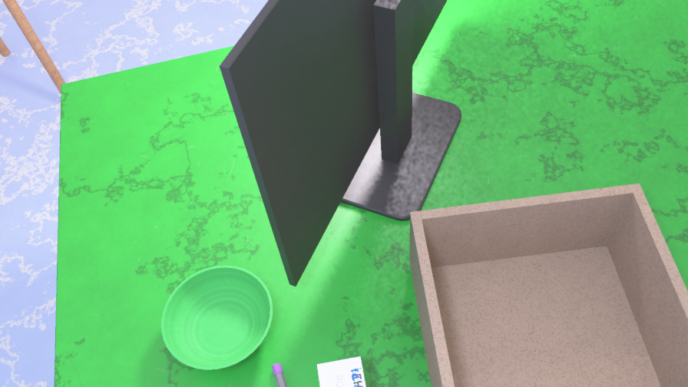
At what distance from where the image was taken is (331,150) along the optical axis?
71.9 centimetres

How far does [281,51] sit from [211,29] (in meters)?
1.678

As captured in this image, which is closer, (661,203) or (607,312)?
(607,312)

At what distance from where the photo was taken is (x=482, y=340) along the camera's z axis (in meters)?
0.765

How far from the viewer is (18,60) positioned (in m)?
2.105

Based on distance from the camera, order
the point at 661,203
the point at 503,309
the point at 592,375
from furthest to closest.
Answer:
the point at 661,203 → the point at 503,309 → the point at 592,375

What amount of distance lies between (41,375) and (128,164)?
0.777 meters

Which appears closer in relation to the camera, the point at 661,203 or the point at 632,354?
the point at 632,354

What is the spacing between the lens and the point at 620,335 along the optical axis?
0.755m

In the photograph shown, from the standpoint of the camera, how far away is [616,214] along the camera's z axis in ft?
2.502

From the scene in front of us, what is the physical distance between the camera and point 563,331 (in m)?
0.764

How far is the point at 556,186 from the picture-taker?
0.884 meters

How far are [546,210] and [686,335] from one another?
7.41 inches

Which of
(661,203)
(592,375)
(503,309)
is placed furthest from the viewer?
(661,203)

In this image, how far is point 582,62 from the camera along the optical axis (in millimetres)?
1012

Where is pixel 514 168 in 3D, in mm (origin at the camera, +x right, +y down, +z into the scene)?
(236, -35, 907)

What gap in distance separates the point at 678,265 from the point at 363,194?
0.404m

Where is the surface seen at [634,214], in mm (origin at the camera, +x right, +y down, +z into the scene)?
(325, 24, 731)

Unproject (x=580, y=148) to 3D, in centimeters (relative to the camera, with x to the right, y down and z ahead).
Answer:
(33.2, -6.3, 91.7)

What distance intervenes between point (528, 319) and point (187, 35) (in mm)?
1653

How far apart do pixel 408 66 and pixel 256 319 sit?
1.197ft

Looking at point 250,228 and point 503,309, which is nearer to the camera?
point 503,309

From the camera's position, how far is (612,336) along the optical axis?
2.478 ft
